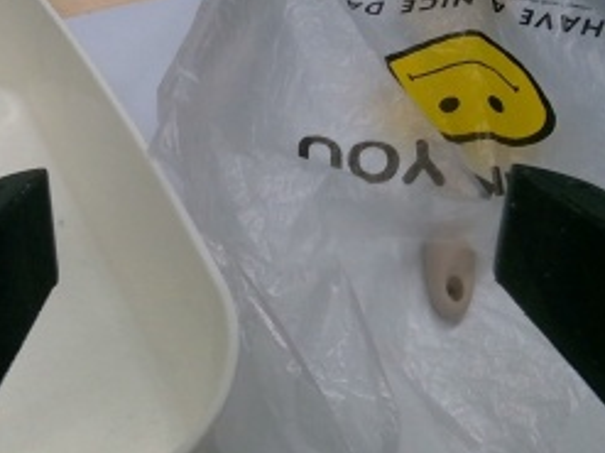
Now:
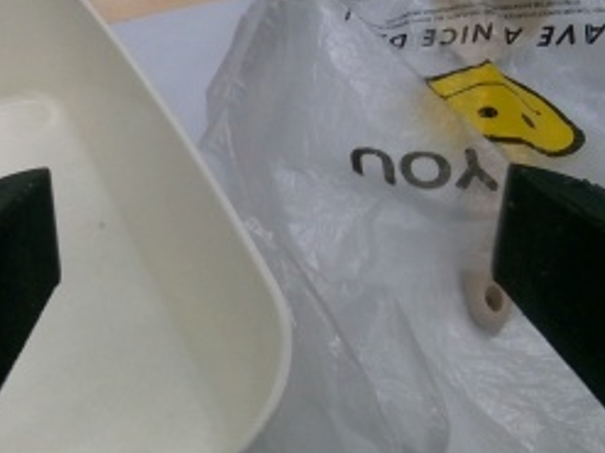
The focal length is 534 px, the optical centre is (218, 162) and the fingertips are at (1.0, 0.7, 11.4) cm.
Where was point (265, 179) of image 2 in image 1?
[212, 169]
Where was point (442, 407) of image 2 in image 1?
[397, 400]
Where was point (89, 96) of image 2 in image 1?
[46, 92]
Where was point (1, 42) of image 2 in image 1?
out of view
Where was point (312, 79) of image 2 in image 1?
[271, 57]
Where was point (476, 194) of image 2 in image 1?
[424, 188]
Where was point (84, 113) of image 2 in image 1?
[42, 109]
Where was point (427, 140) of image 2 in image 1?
[380, 128]
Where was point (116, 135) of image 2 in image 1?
[72, 132]
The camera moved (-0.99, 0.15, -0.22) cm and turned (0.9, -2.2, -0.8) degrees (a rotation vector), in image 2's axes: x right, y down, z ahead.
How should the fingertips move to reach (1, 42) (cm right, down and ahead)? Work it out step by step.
Same point in image 1: out of view, so can't triangulate
Estimated depth ≈ 30.6 cm
Right of the camera = (x − centre x) × depth / focal length = (1 − 218) × 30.6 / 534 = -12.4 cm
Down from the camera = (y − centre y) × depth / focal length = (42 − 162) × 30.6 / 534 = -6.9 cm
Offset = (right, down, depth) − fingertips = (-12.4, -6.9, 30.6) − (1.0, 0.7, 11.4) = (-13.4, -7.6, 19.2) cm
Between the fingers? no
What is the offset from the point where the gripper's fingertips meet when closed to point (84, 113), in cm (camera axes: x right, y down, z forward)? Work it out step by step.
Same point in image 1: (42, 109)
Lens distortion: small
Without the rotation = (42, 109) rotated by (-0.9, 2.2, 0.8) degrees = (65, 116)
Parallax in x = 65 − 84 = -19 px
Pixels from centre = 65 − 218 = -153 px
Depth = (focal length × move right − pixels from centre × move ahead) / parallax = (534 × (-0.99) − (-153) × (-0.22)) / (-19) = (-528.66 − 33.66) / (-19) = -562.32 / (-19) = 29.6 cm
Right of the camera = (x − centre x) × depth / focal length = (84 − 218) × 29.6 / 534 = -7.4 cm
Down from the camera = (y − centre y) × depth / focal length = (113 − 162) × 29.6 / 534 = -2.7 cm
Offset = (right, down, depth) − fingertips = (-7.4, -2.7, 29.6) − (1.0, 0.7, 11.4) = (-8.4, -3.4, 18.2) cm
Between the fingers? no
